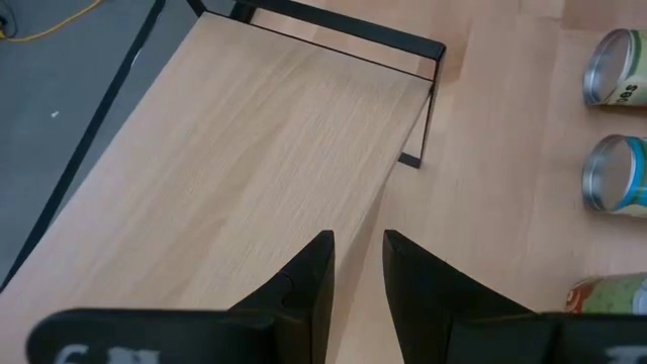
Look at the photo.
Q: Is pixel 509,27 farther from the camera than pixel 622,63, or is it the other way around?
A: Pixel 509,27
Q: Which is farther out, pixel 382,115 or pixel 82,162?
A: Pixel 82,162
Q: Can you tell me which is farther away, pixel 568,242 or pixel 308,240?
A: Pixel 568,242
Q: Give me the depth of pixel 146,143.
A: 23.3 centimetres
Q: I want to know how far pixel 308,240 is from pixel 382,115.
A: 9.1 centimetres
